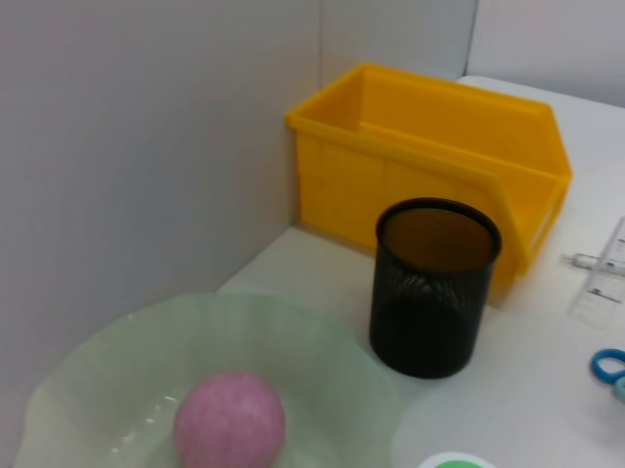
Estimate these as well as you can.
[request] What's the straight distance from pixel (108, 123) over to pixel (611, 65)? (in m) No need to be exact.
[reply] They're about 0.72 metres apart.
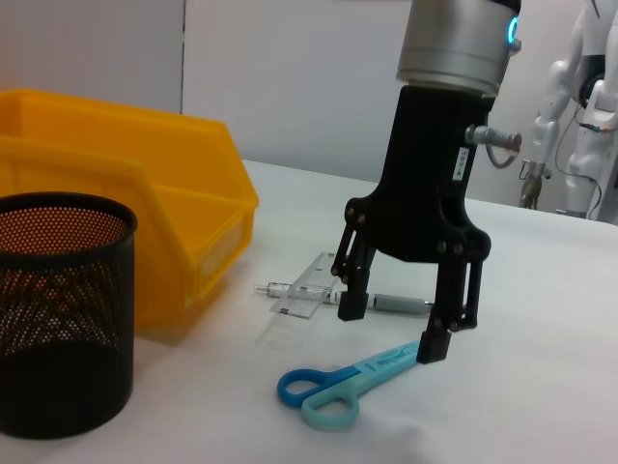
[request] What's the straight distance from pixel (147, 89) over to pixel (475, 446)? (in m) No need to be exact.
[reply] They're about 0.56 metres apart.
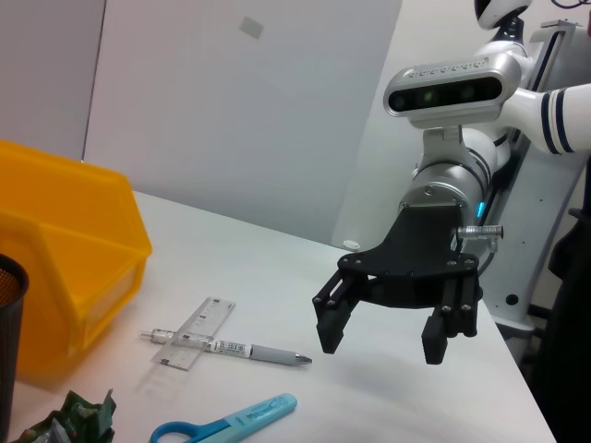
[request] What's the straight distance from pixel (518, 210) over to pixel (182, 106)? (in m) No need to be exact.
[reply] They're about 1.54 metres apart.
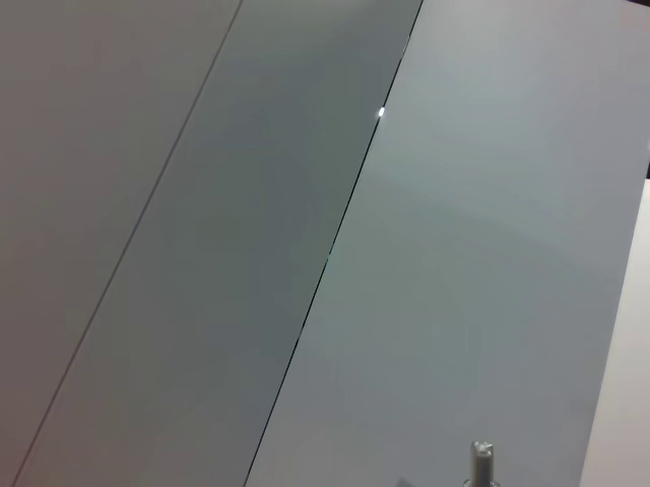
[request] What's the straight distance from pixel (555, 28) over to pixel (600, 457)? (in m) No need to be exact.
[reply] They're about 1.57 metres apart.
